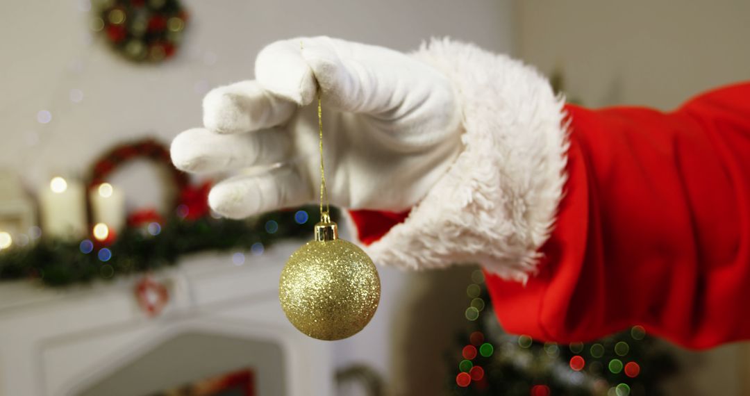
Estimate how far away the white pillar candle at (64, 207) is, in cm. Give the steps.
Edges: (60, 176), (60, 237)
Real size ≈ 17.9 cm
Size in the image = 237 − 176 = 61 px
Focal length ≈ 540 px
Depth = focal length × real size ÷ size in the image = 540 × 17.9 ÷ 61 = 158.5 cm
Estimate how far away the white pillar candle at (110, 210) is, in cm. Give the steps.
Edges: (109, 183), (110, 230)
Real size ≈ 14.5 cm
Size in the image = √((110 − 109)² + (230 − 183)²) = 47 px
Depth = focal length × real size ÷ size in the image = 540 × 14.5 ÷ 47 = 166.6 cm
